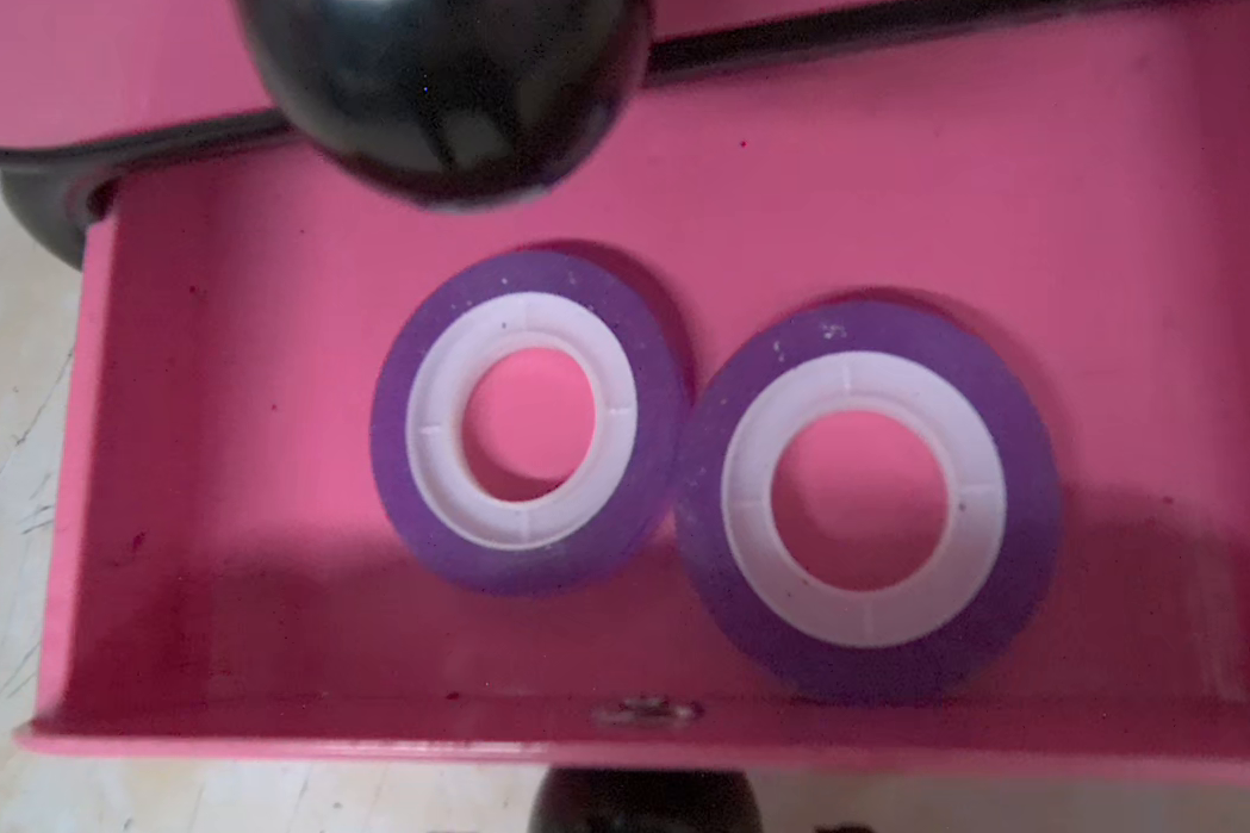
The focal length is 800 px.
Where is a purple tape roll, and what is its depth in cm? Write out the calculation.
Position in the image: (870, 647)
Edge pixels: (678, 502), (1061, 502)
Span in the image = 1061 − 678 = 383 px
Real span ≈ 5.7 cm
Depth = focal length × real span ÷ span in the image = 800 × 5.7 ÷ 383 = 11.9 cm
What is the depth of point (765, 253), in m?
0.138
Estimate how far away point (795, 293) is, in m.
0.136
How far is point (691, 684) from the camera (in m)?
0.131
